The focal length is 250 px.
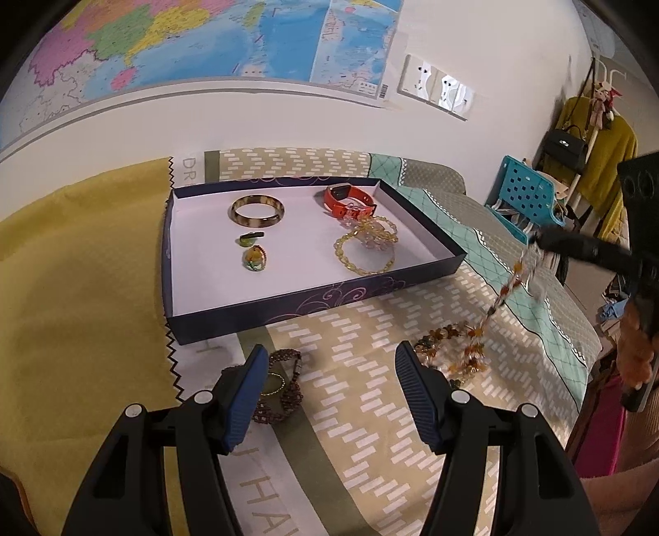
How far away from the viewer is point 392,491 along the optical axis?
111mm

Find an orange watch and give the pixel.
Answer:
[347,200]

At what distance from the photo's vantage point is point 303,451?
123 millimetres

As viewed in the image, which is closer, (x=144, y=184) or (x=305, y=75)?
(x=144, y=184)

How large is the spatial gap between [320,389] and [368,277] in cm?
9.1

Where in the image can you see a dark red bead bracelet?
[283,391]

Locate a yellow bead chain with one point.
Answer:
(364, 252)

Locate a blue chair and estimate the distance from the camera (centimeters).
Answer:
[522, 198], 65.3 centimeters

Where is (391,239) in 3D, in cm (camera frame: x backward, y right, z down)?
(-28.0, 6.9, -5.2)

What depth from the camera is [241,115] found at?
11.35 inches

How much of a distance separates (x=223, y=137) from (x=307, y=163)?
14.1 centimetres

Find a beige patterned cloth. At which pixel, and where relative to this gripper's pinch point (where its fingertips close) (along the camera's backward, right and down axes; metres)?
(370, 412), offset (-0.018, 0.027, 0.049)

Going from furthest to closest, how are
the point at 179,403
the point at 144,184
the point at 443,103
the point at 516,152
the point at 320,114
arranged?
the point at 516,152, the point at 443,103, the point at 320,114, the point at 144,184, the point at 179,403

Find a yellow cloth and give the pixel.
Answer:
(82, 289)

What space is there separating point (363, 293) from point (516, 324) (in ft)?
0.663

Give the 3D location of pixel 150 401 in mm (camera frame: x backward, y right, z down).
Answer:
(-116, -112, 73)

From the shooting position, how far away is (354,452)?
0.128 metres

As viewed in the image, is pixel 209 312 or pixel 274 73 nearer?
pixel 209 312

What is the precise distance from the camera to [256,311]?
163mm

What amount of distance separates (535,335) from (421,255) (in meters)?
0.180

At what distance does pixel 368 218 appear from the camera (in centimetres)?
29.1

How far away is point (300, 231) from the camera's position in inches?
10.46

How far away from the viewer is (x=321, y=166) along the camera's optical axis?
391 millimetres
